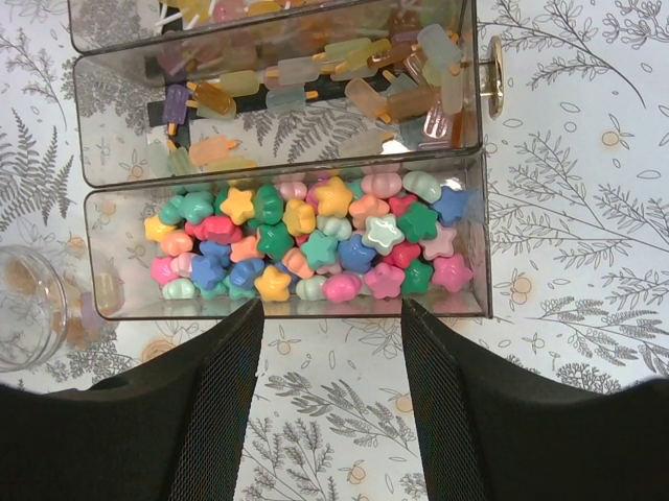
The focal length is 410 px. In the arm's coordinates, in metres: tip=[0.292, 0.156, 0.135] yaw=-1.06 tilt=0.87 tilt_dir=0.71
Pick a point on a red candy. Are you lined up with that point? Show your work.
Red candy: at (405, 253)
Where the gripper would land if lowered vertically: (369, 283)
Offset right in the picture ≈ 0.020 m
Offset up in the picture ≈ 0.017 m
Picture right, in the arm's axes = (cos(yaw), sin(yaw)) = (cos(-1.06), sin(-1.06)) = (0.489, -0.872)
Picture up, in the arm's axes = (-sin(yaw), cos(yaw)) = (0.872, 0.489)
Move = offset right × picture right + offset up × picture up = 0.020 × (0.489, -0.872) + 0.017 × (0.872, 0.489) = (0.025, -0.009) m
Target = tip + move = (0.292, 0.156) + (0.025, -0.009) = (0.317, 0.147) m
Length of the move = √(0.025² + (-0.009)²) = 0.027 m
Lined up (within 0.02 m)? 0.027 ≥ 0.02, so no
